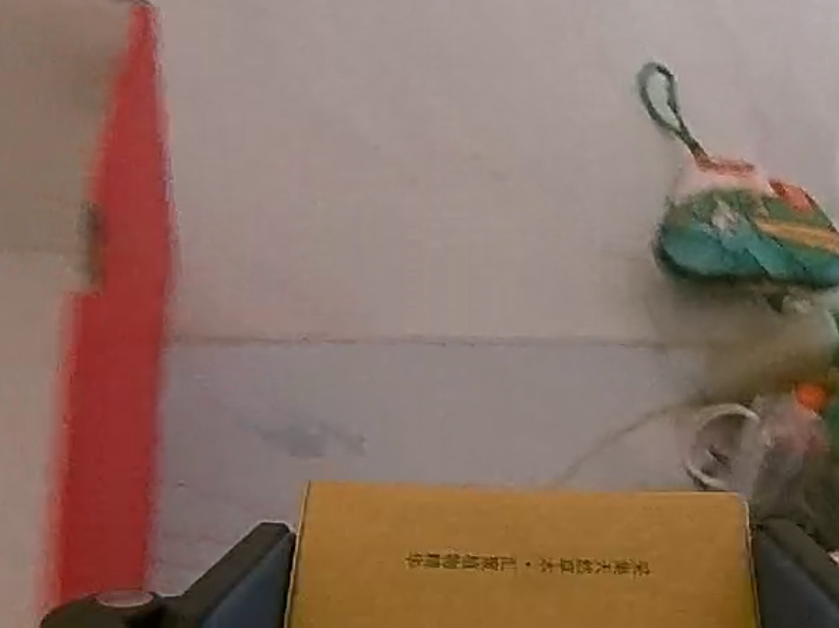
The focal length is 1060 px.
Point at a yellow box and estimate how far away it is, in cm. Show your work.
Location: (437, 607)
Edge pixels: (292, 601), (755, 613)
Apparent span = sqrt((755 - 292)^2 + (613 - 601)^2) = 463 px
Actual span ≈ 6.3 cm
Depth = focal length * actual span / apparent span = 1060 * 6.3 / 463 = 14.4 cm
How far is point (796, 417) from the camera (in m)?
0.314
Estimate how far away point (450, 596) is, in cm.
13.8
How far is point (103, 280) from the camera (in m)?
0.236
